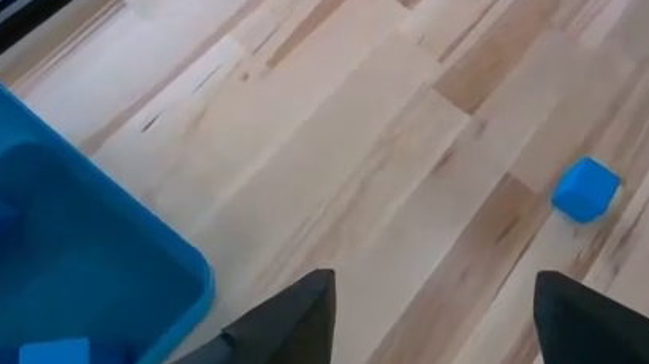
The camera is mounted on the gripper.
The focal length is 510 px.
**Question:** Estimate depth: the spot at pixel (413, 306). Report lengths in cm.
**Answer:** 32.9 cm

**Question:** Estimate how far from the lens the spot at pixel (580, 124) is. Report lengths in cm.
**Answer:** 37.5 cm

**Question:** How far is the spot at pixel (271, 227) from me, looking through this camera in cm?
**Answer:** 34.6 cm

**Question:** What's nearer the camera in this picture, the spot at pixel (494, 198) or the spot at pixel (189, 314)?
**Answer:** the spot at pixel (189, 314)

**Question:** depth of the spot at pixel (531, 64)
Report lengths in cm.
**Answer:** 39.3 cm

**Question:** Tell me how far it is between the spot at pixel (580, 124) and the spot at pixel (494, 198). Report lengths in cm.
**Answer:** 9.7 cm

